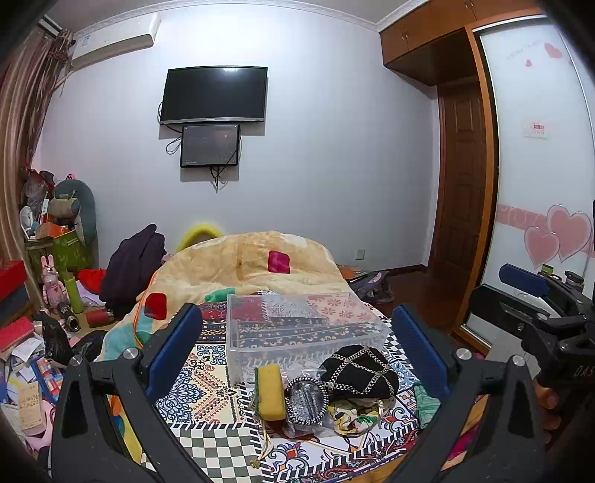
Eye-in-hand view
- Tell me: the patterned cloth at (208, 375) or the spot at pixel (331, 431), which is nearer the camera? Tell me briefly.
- Should be the spot at pixel (331, 431).
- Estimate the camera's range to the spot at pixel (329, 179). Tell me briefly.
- 1.68m, roughly.
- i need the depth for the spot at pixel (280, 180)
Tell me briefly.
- The camera is 1.58m from the spot at pixel (280, 180).
